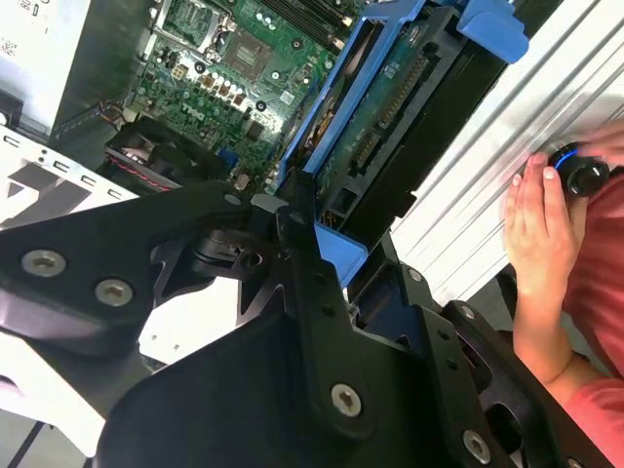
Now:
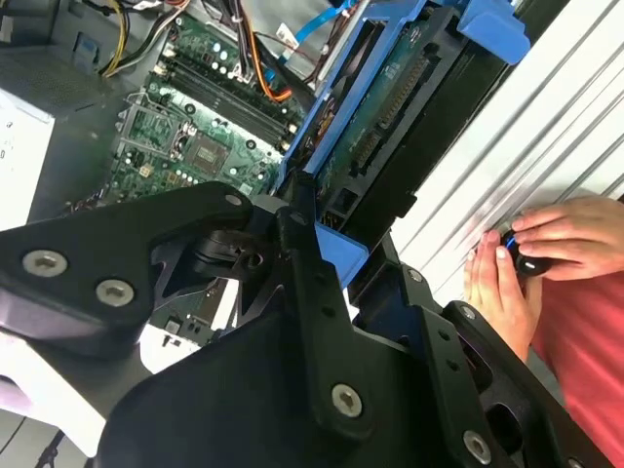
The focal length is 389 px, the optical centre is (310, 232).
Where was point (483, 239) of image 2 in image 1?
[528, 163]
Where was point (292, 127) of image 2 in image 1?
[347, 20]
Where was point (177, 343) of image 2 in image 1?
hidden
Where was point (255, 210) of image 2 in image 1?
on the gripper
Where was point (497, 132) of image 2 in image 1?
[557, 39]
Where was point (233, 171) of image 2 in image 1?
[275, 75]
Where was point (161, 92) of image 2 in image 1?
out of view
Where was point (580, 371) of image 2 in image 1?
[606, 308]
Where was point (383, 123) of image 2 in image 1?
moved
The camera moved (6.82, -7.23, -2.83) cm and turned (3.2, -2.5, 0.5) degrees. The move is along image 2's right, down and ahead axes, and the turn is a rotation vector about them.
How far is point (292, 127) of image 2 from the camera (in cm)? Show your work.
In image 1: (347, 20)
Lens distortion: small
Corrected for the turn = (347, 20) rotated by (-3.2, 2.5, -0.5) degrees = (361, 46)
Parallax in y = 46 - 127 = -81 px
Pixels from centre = 46 - 232 = -186 px
Depth = (focal length × move down - pixels from centre × move ahead) / parallax = (389 × (-7.23) - (-186) × (-2.83)) / (-81) = (-2812.47 - 526.38) / (-81) = -3338.85 / (-81) = 41.2 cm
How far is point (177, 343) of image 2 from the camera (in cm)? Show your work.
In image 1: hidden, so can't triangulate
Depth ≈ 37.0 cm
